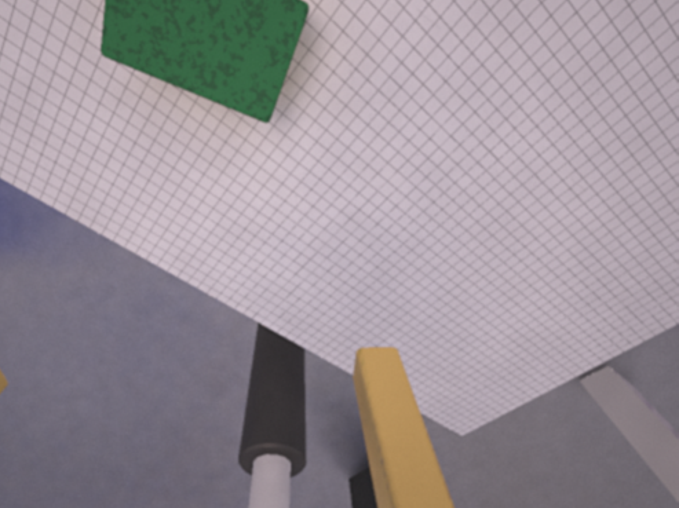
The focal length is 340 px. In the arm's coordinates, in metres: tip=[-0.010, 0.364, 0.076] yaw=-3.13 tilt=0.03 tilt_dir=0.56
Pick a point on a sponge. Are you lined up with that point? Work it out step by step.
Sponge: at (197, 19)
Spot straight below the gripper: (249, 173)
Offset right in the picture: about -0.014 m
Offset up in the picture: about 0.096 m
Picture right, in the arm's axes = (cos(yaw), sin(yaw)) = (cos(-3.13), sin(-3.13)) = (-1.000, -0.012)
Picture up, in the arm's axes = (-sin(yaw), cos(yaw)) = (0.012, -1.000)
Move = offset right * picture right + offset up * picture up = -0.014 * (-1.000, -0.012) + 0.096 * (0.012, -1.000) = (0.015, -0.096) m
Target = tip + move = (-0.010, 0.364) + (0.015, -0.096) = (0.005, 0.268) m
Distance to move = sqrt(0.015^2 + (-0.096)^2) = 0.097 m
Lined up (within 0.02 m)? 0.097 >= 0.02, so no
